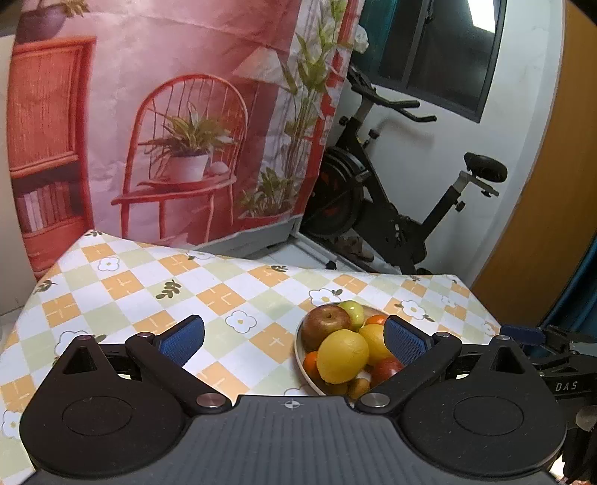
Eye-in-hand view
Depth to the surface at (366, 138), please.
1254 mm
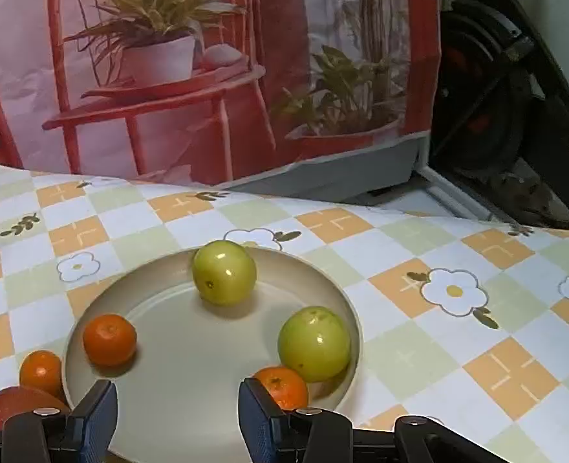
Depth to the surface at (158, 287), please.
364 mm
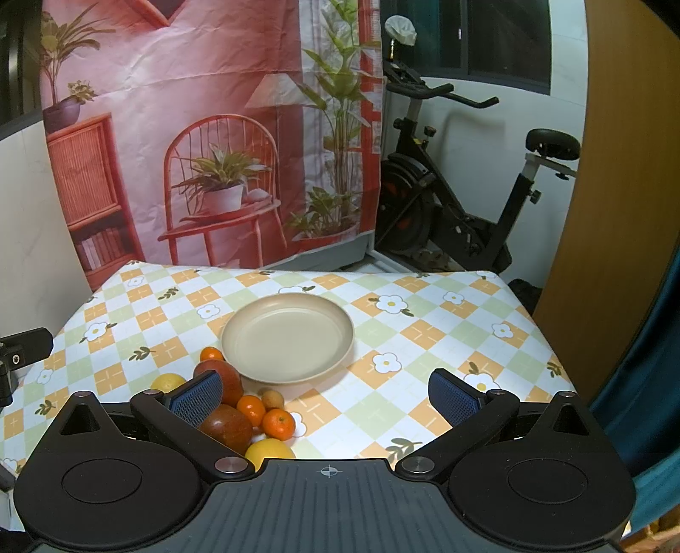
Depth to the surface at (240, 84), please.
819 mm
